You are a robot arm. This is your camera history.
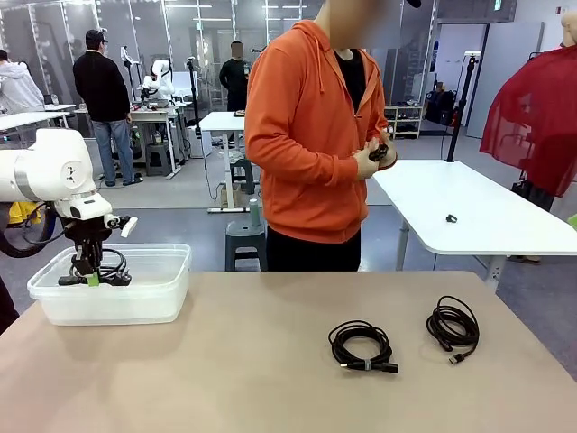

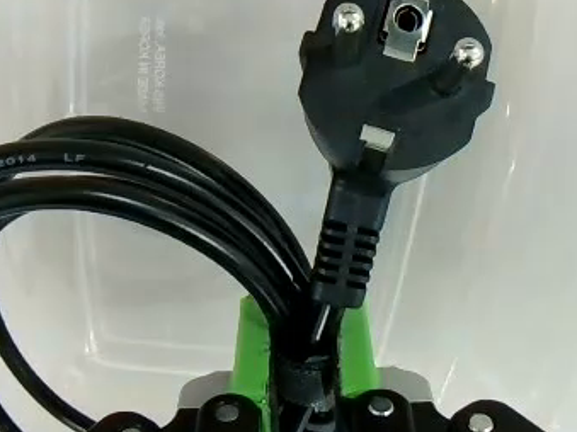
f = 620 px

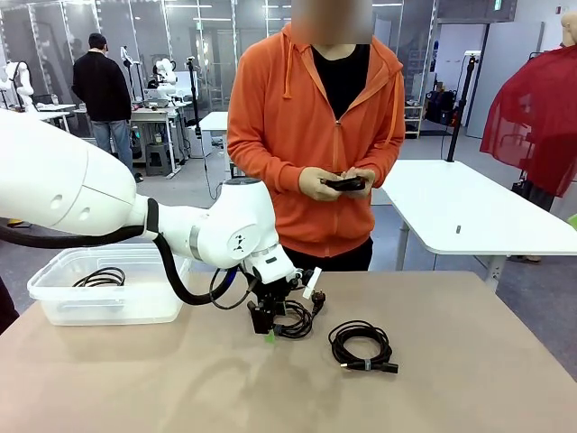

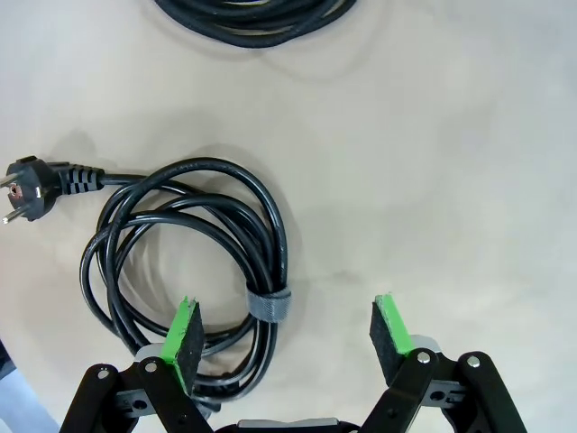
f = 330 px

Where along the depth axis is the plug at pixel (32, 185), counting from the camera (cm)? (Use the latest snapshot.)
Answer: 13.4 centimetres
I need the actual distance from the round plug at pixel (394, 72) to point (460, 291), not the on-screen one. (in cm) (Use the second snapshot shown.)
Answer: 15.6 centimetres
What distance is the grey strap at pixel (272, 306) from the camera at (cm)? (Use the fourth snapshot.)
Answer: 14.8 centimetres
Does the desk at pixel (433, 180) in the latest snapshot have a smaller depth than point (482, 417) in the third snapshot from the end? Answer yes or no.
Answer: No
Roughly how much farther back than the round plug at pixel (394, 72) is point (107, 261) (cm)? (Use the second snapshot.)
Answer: 10.4 centimetres
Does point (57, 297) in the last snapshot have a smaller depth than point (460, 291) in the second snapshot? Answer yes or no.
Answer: Yes
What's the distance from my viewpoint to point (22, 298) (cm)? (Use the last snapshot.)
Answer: 18.7 centimetres
